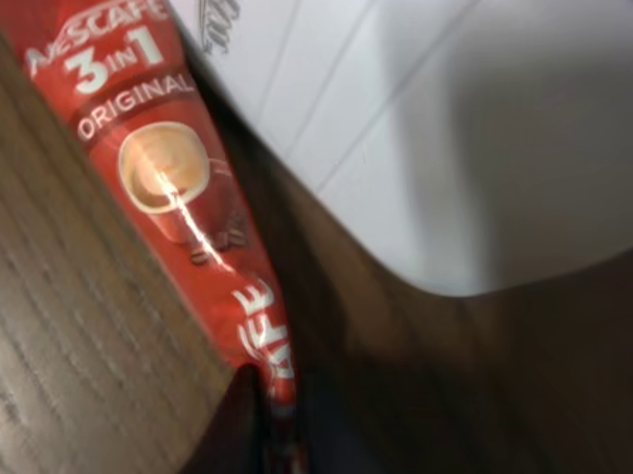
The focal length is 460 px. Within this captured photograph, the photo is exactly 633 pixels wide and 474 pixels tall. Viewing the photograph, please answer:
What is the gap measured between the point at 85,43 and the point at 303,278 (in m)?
0.064

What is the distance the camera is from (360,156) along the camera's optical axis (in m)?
0.080

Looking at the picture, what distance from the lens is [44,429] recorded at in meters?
0.089

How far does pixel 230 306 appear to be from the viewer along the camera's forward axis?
8.4cm

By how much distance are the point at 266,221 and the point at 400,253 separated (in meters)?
0.030

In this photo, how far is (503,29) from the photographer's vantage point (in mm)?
48

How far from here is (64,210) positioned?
96 millimetres

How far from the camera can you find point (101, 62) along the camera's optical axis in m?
0.081

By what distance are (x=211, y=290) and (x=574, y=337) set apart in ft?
0.271

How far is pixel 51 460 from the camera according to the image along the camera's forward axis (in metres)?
0.088

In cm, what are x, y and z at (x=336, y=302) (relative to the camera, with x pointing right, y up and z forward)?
(0.4, -1.4, 10.3)

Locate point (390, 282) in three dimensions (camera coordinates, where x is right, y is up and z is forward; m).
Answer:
(0.016, -0.010, 0.105)

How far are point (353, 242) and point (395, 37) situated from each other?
0.055 m

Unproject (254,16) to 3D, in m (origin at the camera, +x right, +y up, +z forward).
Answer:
(-0.010, 0.036, 0.073)

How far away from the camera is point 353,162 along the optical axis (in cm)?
8.3

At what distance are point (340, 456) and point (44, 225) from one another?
7.8cm

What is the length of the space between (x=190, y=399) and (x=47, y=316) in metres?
0.035

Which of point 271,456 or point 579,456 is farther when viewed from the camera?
point 579,456

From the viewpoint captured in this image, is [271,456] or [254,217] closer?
[271,456]

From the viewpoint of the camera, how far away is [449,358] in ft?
0.344

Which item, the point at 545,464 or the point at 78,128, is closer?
the point at 78,128
